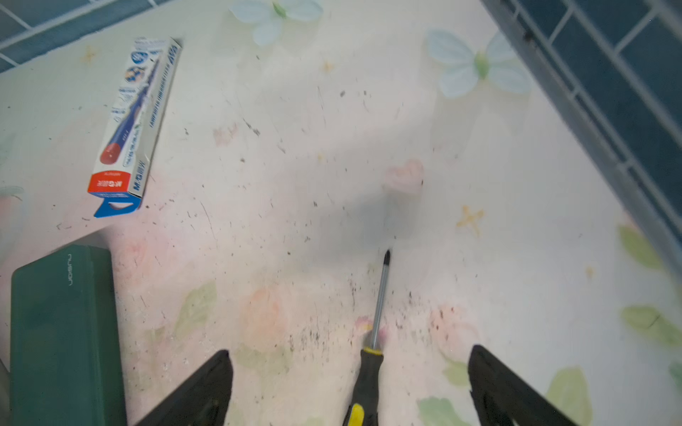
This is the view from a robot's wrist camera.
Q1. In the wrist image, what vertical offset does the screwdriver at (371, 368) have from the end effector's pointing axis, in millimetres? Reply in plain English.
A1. For the arm to point straight at the screwdriver at (371, 368), its up/down shift in the gripper's own frame is 88mm down.

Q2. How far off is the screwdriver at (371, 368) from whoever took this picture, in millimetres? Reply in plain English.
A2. The estimated depth of the screwdriver at (371, 368) from the camera is 181mm.

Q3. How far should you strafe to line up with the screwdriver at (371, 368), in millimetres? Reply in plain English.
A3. Compared with the fingertips, the screwdriver at (371, 368) sits off to the side by 17mm right.

